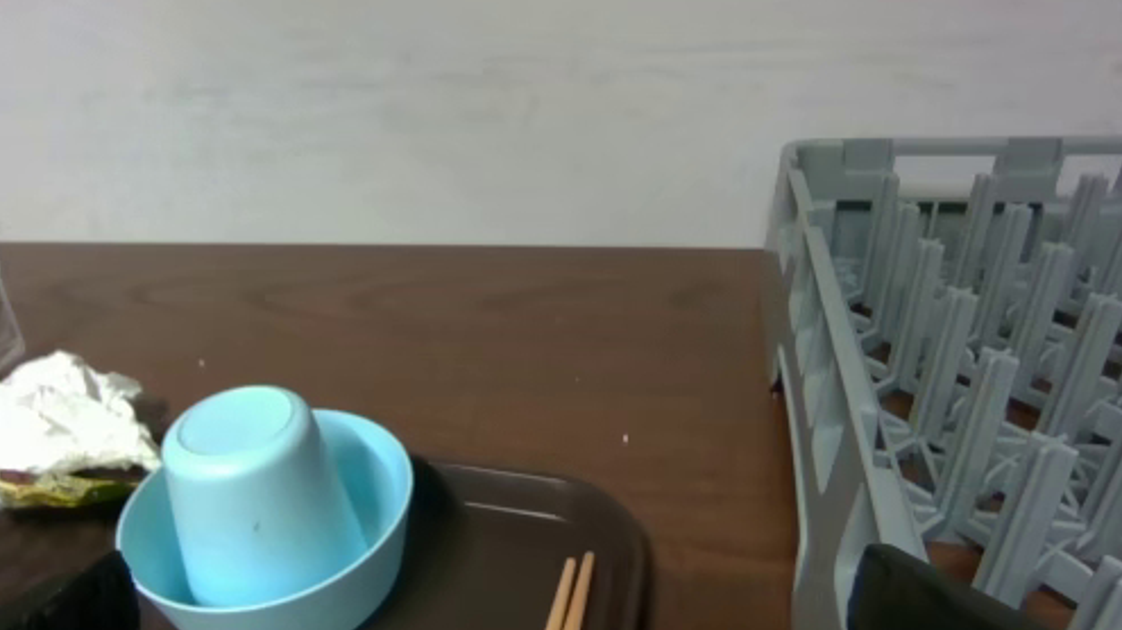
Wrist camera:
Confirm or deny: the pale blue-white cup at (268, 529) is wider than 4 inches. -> No
